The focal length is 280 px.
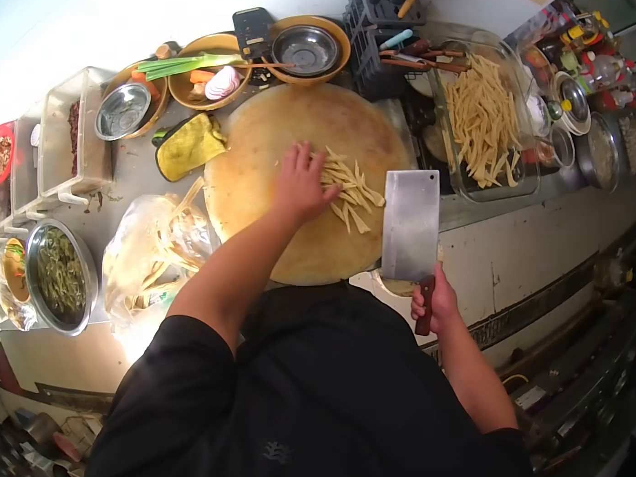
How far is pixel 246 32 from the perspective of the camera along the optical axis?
44.6cm

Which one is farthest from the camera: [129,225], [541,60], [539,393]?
[539,393]

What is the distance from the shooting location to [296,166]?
20.27 inches

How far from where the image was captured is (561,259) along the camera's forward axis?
1.486 metres

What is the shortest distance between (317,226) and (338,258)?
0.079 meters

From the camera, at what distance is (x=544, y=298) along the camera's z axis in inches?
59.02

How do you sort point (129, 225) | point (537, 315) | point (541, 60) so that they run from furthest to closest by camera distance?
point (537, 315)
point (541, 60)
point (129, 225)

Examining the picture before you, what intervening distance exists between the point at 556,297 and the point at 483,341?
31.72 inches

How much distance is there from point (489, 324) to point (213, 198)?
1738mm

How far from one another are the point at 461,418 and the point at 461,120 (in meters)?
0.499

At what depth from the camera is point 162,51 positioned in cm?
42.9

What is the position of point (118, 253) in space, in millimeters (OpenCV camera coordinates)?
(-423, 36, 484)

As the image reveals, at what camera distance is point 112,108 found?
17.83 inches

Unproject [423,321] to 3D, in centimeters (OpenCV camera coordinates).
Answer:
(20.8, 16.6, 51.1)

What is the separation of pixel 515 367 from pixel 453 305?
5.312ft

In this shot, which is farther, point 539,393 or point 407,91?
point 539,393

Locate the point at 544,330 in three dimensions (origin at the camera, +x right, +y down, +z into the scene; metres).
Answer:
(1.745, 0.733, 1.543)

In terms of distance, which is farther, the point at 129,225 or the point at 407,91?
the point at 407,91

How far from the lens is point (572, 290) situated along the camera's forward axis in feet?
5.180

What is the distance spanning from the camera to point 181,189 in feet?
1.869

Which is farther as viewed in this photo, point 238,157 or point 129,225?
point 238,157

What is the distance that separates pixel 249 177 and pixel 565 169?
0.994 metres

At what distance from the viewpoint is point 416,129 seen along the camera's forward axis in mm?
537
